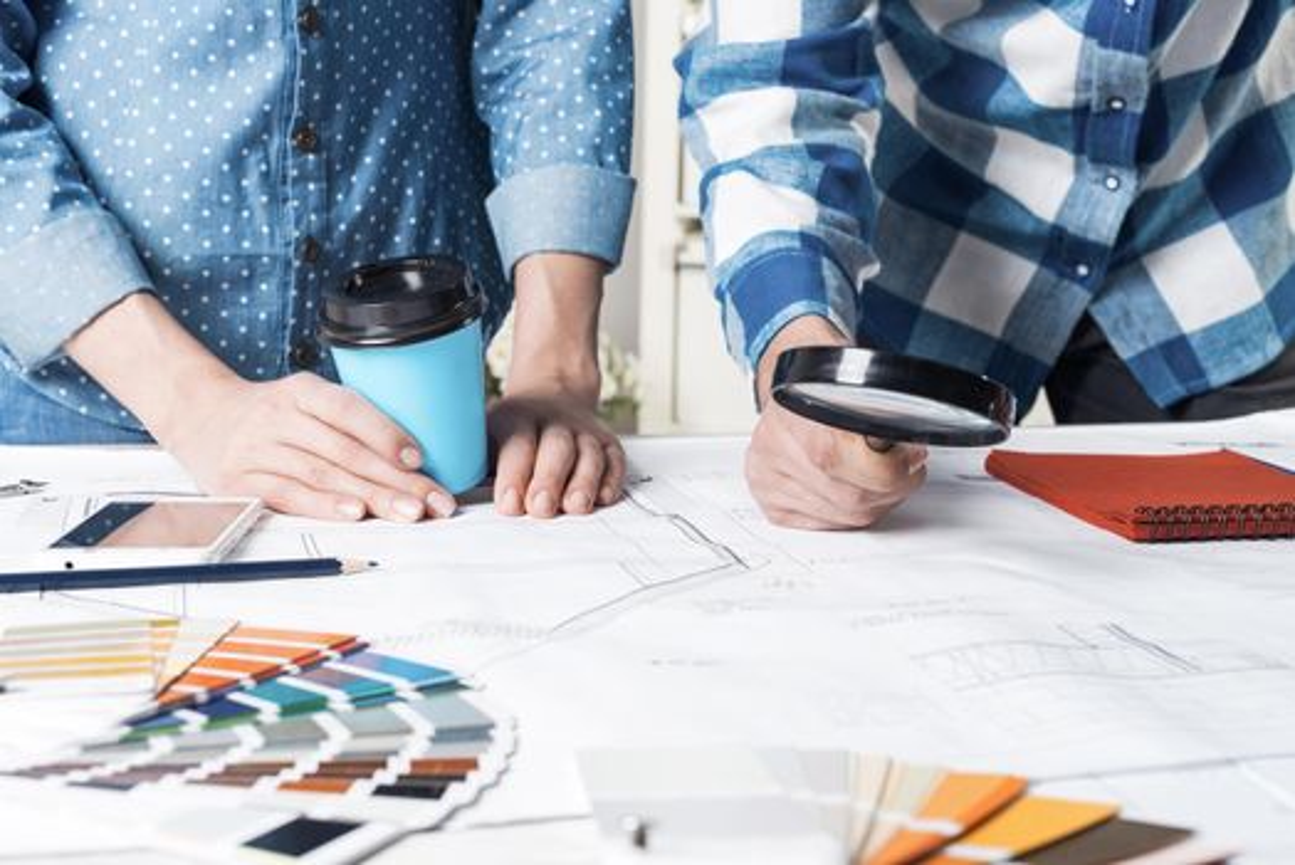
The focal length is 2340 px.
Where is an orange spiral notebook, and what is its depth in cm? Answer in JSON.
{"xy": [1160, 493], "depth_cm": 130.2}
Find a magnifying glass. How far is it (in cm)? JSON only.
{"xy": [893, 396], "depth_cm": 110.5}
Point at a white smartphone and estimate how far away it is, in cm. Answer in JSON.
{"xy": [154, 532], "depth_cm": 119.6}
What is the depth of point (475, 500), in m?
1.308
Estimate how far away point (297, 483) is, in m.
1.273
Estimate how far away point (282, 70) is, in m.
1.430
